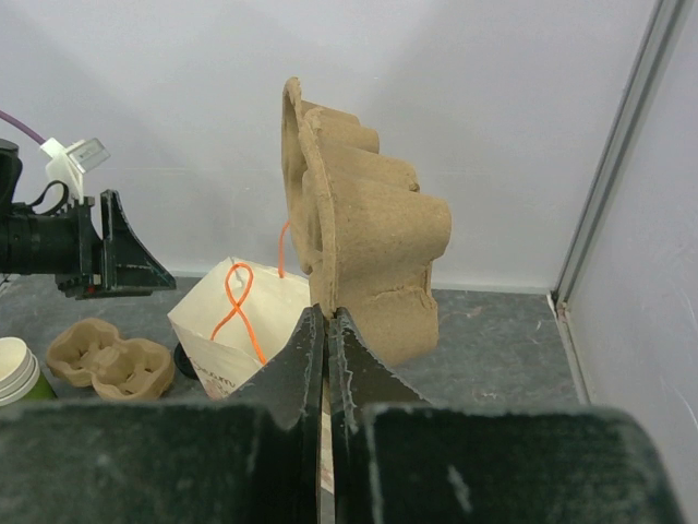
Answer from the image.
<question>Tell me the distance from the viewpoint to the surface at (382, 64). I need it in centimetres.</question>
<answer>Depth: 68.2 cm.</answer>
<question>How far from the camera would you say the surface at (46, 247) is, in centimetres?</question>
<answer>Roughly 41.4 cm from the viewpoint.</answer>
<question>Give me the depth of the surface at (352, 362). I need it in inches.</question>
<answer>The depth is 3.8 in.</answer>
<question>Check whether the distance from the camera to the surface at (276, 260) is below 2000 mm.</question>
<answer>yes</answer>
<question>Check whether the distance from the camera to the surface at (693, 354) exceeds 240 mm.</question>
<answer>yes</answer>
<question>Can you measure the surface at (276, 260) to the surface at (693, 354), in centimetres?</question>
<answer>It's about 68.0 cm.</answer>
